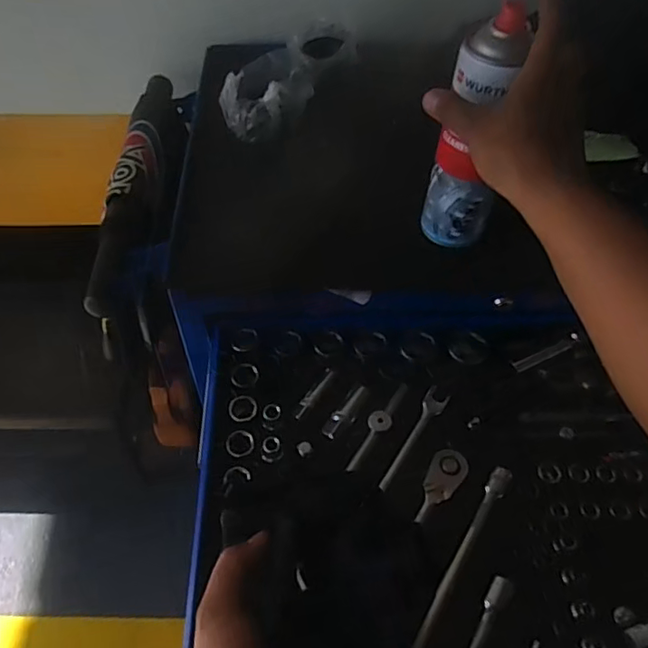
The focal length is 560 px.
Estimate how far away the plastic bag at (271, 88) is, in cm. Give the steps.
Edges: (224, 120), (311, 72)
Physical size ≈ 12.3 cm
Apparent size = sqrt((311 - 224)^2 + (120 - 72)^2) = 99 px
Depth = focal length * physical size / apparent size = 560 * 12.3 / 99 = 69.6 cm
